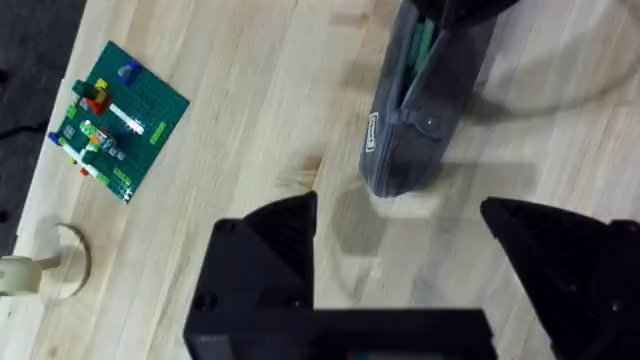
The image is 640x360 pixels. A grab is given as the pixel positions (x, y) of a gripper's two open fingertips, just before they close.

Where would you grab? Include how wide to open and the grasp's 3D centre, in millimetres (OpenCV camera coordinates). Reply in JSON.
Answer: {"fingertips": [[117, 64], [146, 83]], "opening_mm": 57, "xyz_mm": [-247, -146, 486]}

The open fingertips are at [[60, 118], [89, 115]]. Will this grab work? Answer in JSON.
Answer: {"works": false, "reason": "misses"}

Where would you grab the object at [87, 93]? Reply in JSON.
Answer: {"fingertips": [[83, 100], [114, 96]]}

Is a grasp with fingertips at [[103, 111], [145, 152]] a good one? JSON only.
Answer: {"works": false, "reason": "slips"}

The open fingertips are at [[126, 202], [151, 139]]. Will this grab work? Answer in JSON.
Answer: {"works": false, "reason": "misses"}

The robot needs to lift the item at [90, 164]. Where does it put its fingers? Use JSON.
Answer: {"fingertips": [[85, 175], [123, 123]]}

